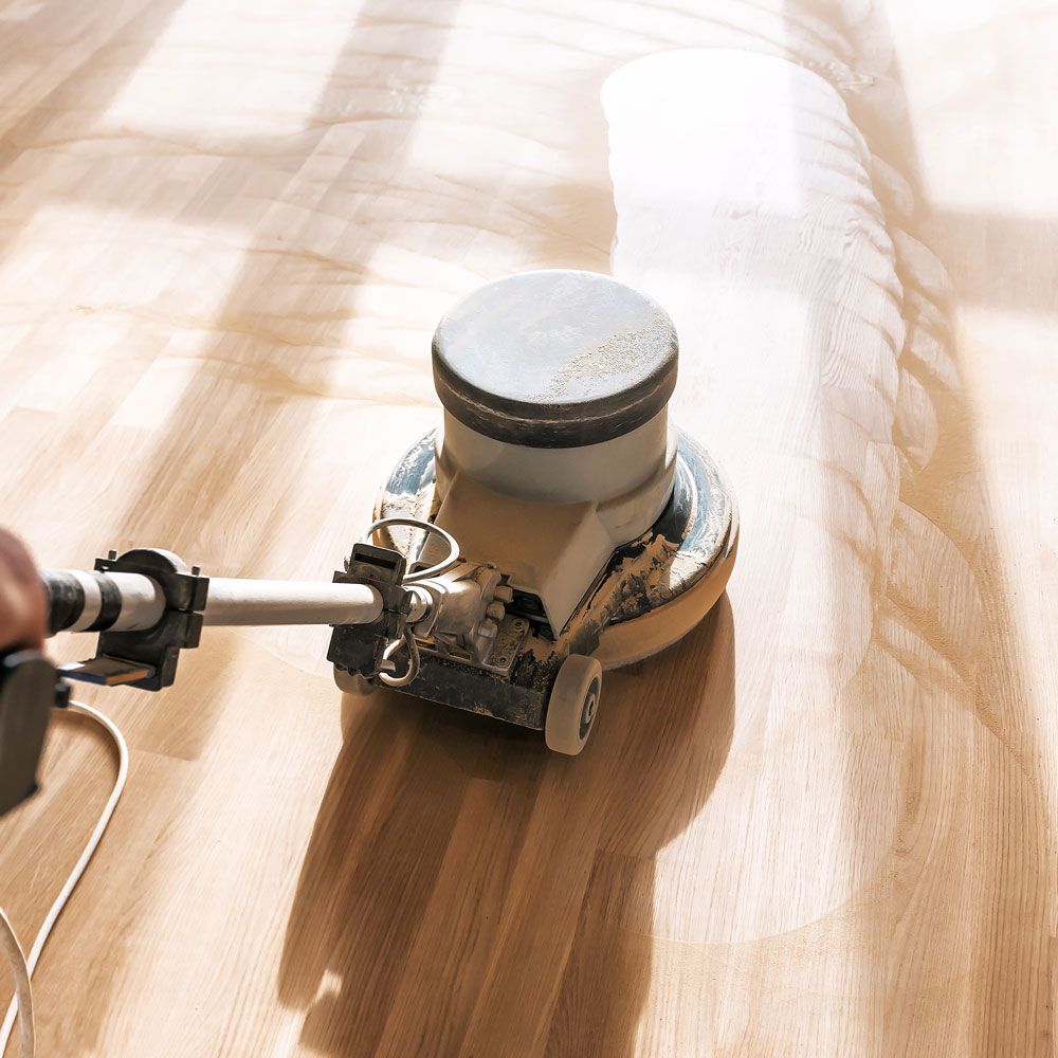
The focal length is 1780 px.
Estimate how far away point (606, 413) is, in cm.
194.8
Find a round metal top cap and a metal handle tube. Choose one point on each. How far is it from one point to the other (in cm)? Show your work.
Round metal top cap: pixel (554, 360), depth ~ 198.2 cm
Metal handle tube: pixel (221, 601), depth ~ 154.2 cm
Gap across the image ~ 38.8 cm
Depth gap = 198.2 - 154.2 = 44.0 cm
Distance = sqrt(gap across the image**2 + depth gap**2) = sqrt(38.8**2 + 44.0**2) = 58.7 cm
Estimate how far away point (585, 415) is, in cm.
194.0
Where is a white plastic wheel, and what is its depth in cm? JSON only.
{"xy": [572, 705], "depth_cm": 200.9}
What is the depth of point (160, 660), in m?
1.49
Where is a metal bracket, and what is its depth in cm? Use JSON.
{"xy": [390, 620], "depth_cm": 179.2}
